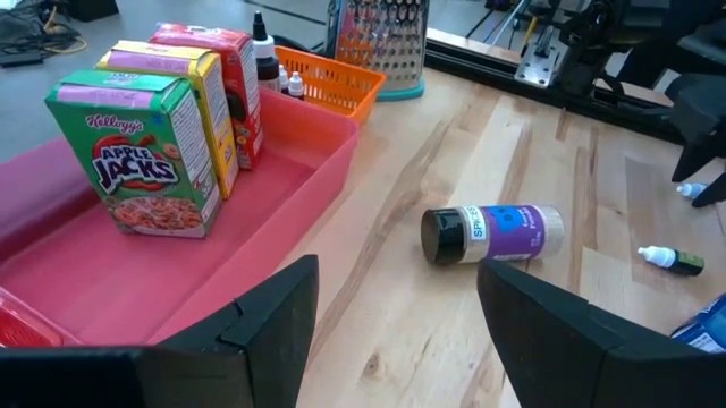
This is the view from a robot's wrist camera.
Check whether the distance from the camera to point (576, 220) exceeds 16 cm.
yes
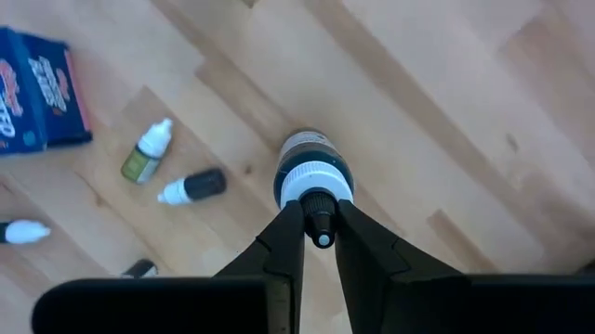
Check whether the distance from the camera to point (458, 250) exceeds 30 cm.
no
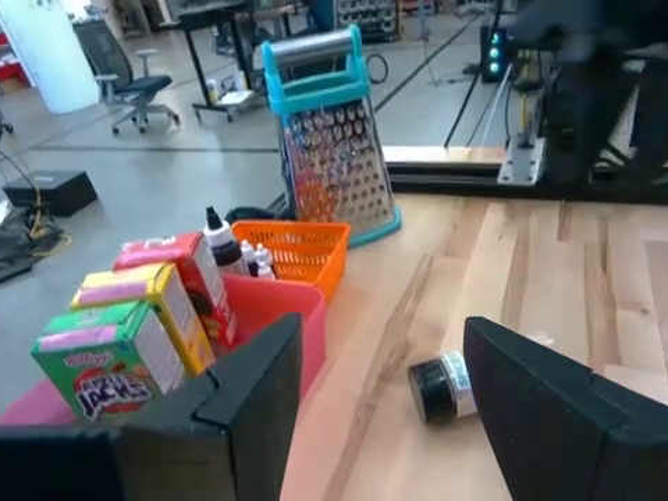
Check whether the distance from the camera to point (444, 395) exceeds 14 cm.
yes
